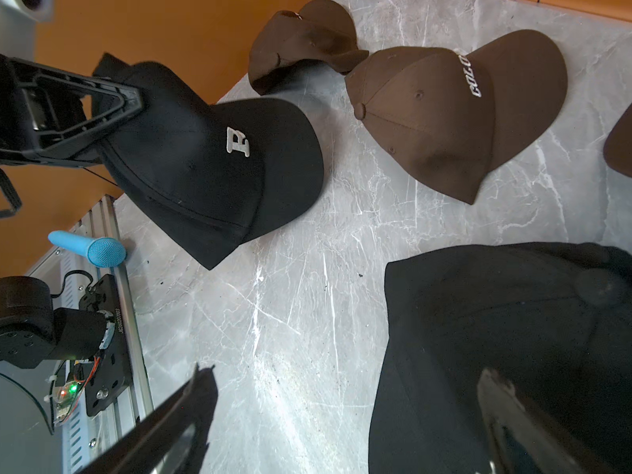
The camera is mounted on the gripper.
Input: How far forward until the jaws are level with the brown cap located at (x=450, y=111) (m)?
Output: 0.214 metres
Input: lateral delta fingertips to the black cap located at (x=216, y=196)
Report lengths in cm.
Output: Left by 14.0 centimetres
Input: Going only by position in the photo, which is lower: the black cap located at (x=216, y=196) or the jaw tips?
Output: The jaw tips
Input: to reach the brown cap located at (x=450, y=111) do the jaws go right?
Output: Yes
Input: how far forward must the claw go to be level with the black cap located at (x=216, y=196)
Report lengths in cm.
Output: 20.5 centimetres
